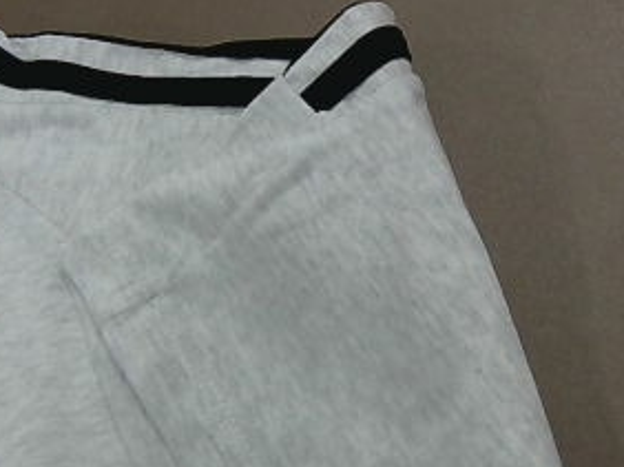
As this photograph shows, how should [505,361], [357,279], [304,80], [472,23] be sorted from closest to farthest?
[505,361]
[357,279]
[304,80]
[472,23]

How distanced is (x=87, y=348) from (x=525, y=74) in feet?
0.531

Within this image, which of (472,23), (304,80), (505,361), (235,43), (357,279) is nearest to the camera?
(505,361)

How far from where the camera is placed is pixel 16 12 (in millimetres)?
410

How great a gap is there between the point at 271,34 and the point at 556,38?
0.102m

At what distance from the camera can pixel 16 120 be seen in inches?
14.70

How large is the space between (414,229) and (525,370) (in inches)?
1.91

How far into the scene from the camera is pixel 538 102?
0.316 metres

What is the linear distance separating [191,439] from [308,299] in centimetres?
5.0

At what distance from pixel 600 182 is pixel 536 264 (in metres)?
0.032

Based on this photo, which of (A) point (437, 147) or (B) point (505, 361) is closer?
(B) point (505, 361)

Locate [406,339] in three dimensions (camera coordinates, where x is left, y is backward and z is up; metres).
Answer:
(-0.025, -0.272, -0.028)

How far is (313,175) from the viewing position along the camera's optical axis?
0.960 ft

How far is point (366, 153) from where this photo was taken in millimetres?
289

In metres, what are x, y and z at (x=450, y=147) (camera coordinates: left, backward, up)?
(-0.044, -0.319, 0.027)

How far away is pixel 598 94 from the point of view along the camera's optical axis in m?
0.310

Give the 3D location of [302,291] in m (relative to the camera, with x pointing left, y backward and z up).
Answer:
(0.003, -0.292, -0.016)

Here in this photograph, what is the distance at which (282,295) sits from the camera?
29.7 centimetres

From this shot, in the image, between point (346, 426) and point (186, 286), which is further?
point (186, 286)

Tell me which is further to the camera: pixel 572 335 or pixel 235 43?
pixel 235 43

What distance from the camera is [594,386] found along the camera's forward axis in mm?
270

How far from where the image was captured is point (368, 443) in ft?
0.899

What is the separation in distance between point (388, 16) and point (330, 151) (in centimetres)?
4.9
